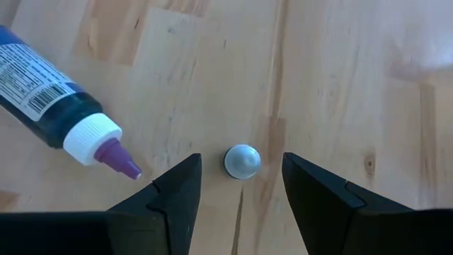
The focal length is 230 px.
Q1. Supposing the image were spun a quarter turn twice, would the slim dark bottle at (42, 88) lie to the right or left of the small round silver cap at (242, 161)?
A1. Right.

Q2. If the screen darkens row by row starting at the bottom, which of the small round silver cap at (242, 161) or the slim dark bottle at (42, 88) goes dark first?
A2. The small round silver cap.

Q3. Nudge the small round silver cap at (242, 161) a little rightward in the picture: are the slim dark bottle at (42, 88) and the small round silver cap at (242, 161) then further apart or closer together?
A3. Further apart.

